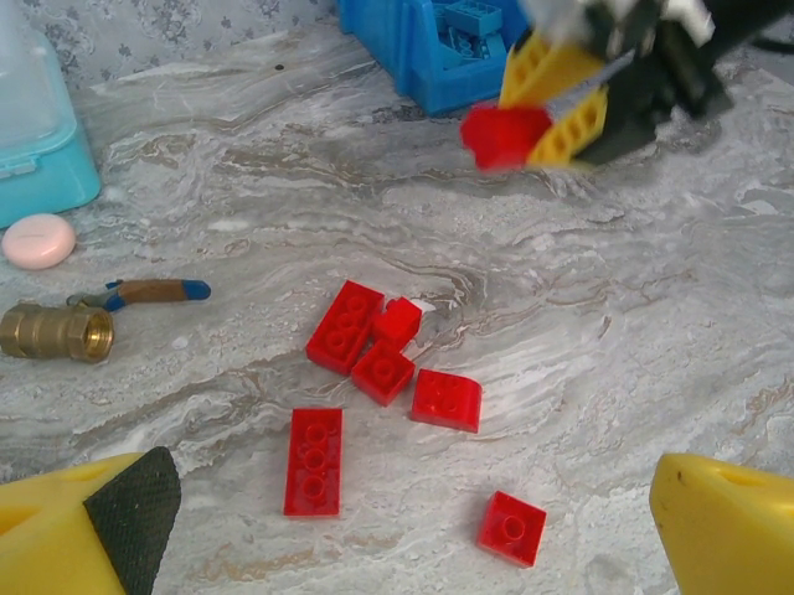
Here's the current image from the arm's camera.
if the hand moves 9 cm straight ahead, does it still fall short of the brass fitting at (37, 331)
yep
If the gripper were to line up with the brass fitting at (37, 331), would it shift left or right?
Hmm, left.
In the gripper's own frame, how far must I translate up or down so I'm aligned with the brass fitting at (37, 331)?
It's 8.5 cm down in the gripper's frame.
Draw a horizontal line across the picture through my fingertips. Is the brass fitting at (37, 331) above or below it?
In the picture, the brass fitting at (37, 331) is above the fingertips.
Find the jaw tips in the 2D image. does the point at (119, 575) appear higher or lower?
The point at (119, 575) is lower in the 2D image.
